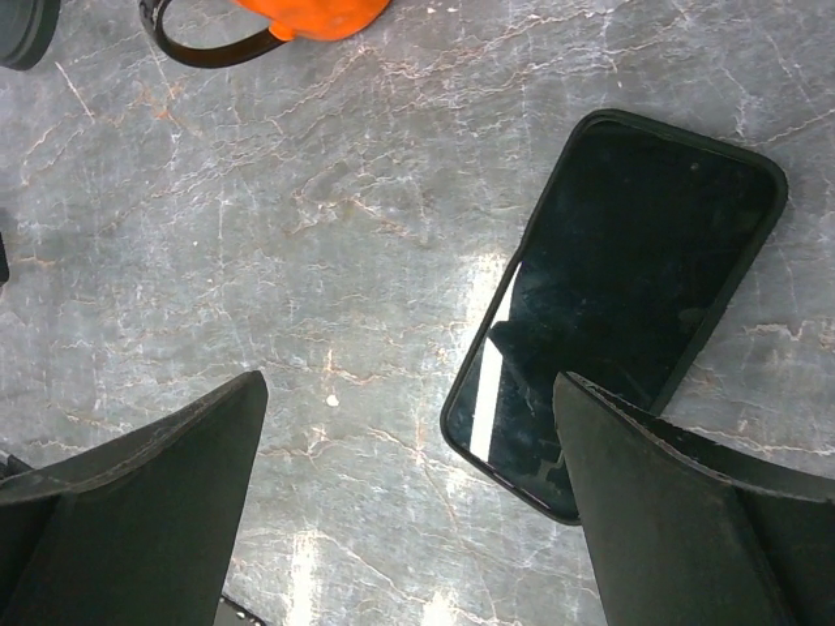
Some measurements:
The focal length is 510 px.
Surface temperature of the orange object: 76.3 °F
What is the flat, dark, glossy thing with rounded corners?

It looks like a phone or small tablet.

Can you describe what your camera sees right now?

A dark, flat rectangular object with rounded corners lies on a grey, veined surface between my gripper's fingers and an orange item with a black loop at the top edge.

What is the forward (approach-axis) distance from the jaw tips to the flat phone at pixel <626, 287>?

about 1.8 inches

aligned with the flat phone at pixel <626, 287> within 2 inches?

no

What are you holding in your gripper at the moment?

Nothing, it's empty.

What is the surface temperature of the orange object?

The orange object's surface temperature is 76.3 °F.

